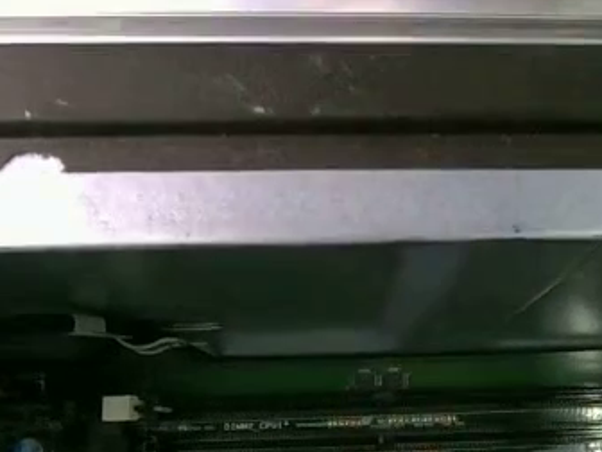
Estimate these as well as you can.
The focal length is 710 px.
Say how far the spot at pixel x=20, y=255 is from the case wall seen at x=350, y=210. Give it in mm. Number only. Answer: 29
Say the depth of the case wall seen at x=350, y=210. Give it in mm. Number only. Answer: 61
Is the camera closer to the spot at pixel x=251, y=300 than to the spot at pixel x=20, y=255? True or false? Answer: false
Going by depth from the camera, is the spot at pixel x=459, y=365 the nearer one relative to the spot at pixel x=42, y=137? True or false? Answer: false
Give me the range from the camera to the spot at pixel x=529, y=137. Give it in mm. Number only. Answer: 63
